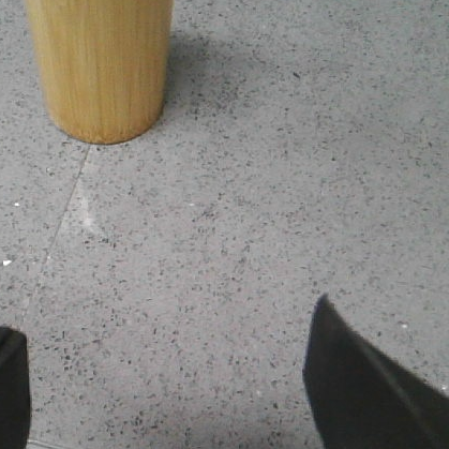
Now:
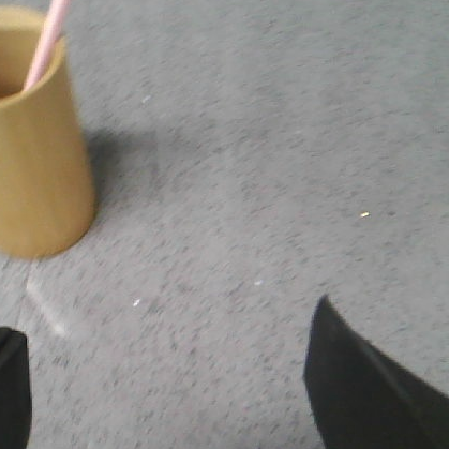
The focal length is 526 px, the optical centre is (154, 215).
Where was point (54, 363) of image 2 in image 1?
[102, 242]
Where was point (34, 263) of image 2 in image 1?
[95, 145]
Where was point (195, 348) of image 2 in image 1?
[244, 257]
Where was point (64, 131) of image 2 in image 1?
[166, 4]
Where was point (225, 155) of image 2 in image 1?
[303, 81]
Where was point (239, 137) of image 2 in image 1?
[321, 66]
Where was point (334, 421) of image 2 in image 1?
on the gripper
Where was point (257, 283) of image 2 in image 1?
[316, 209]
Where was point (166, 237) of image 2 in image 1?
[231, 148]
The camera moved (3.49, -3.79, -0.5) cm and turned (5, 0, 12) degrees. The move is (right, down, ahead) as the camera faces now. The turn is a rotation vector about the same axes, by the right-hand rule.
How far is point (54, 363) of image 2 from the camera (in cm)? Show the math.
Match in image 1: (102, 242)
Lens distortion: small
Without the rotation = (102, 242) rotated by (-5, 0, -12) degrees = (113, 298)
Disparity in y = 298 − 363 = -65 px
Pixels from centre = 298 − 215 = 83 px
Depth = (focal length × move down − pixels from centre × move ahead) / disparity = (526 × (-3.79) − 83 × (-0.5)) / (-65) = (-1993.54 − (-41.5)) / (-65) = -1952.04 / (-65) = 30.0 cm
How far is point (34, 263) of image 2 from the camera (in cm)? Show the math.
Match in image 1: (95, 145)
Lens distortion: small
Without the rotation = (95, 145) rotated by (-5, 0, -12) degrees = (87, 205)
Disparity in y = 205 − 263 = -58 px
Pixels from centre = 205 − 215 = -10 px
Depth = (focal length × move down − pixels from centre × move ahead) / disparity = (526 × (-3.79) − (-10) × (-0.5)) / (-58) = (-1993.54 − 5) / (-58) = -1998.54 / (-58) = 34.5 cm
